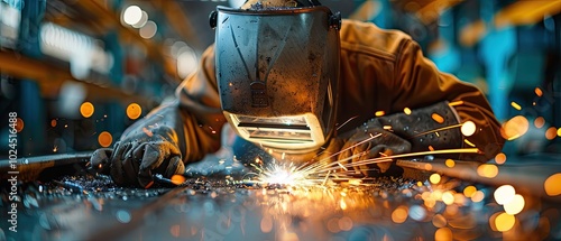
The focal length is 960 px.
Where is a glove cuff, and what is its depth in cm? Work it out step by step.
Pixel: (428, 128)
Opposite edges: (379, 120), (461, 133)
Size in pixels = √((461 - 379)² + (133 - 120)²) = 83 px
Real size ≈ 16.2 cm
Depth = focal length × real size / size in pixels = 960 × 16.2 / 83 = 187.4 cm
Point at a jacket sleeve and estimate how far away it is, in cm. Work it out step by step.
Pixel: (445, 89)
Opposite edges: (396, 58), (502, 145)
Size in pixels = √((502 - 396)² + (145 - 58)²) = 137 px
Real size ≈ 28.5 cm
Depth = focal length × real size / size in pixels = 960 × 28.5 / 137 = 199.7 cm
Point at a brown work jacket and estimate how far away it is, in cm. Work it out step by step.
Pixel: (359, 94)
Opposite edges: (180, 99), (476, 87)
Size in pixels = √((476 - 180)² + (99 - 87)²) = 296 px
Real size ≈ 62.1 cm
Depth = focal length × real size / size in pixels = 960 × 62.1 / 296 = 201.4 cm
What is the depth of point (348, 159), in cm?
177.4
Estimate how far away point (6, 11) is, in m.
2.65
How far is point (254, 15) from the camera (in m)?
1.60
